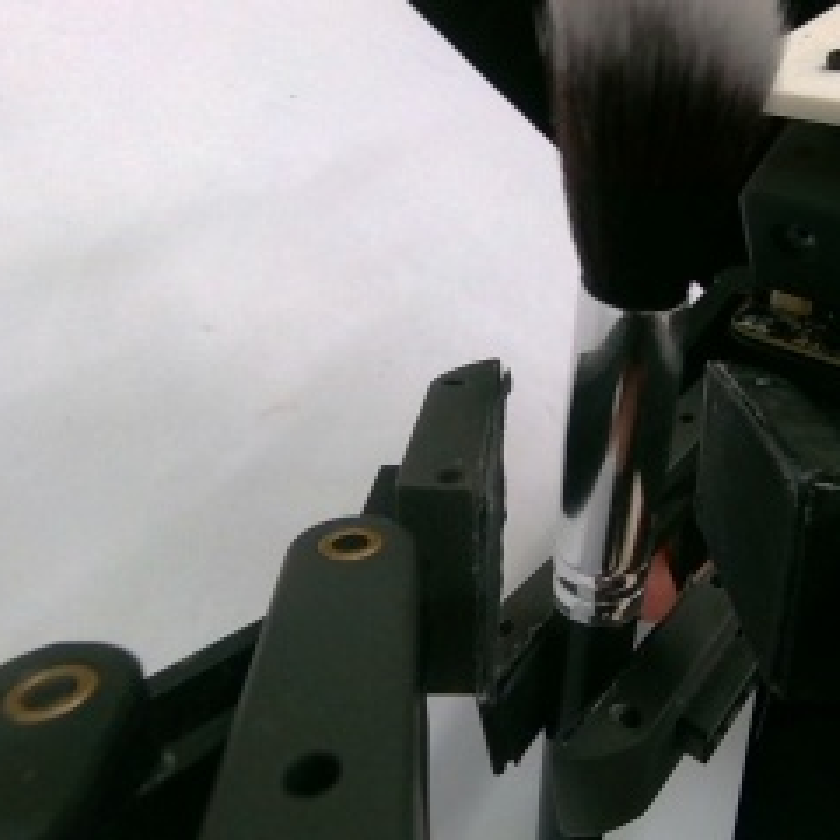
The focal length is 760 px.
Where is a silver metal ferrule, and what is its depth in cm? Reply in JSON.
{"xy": [628, 358], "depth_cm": 8.0}
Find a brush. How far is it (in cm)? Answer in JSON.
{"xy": [659, 61], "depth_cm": 5.8}
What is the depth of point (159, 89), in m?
0.285
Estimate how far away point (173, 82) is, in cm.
29.2
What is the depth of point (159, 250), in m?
0.242
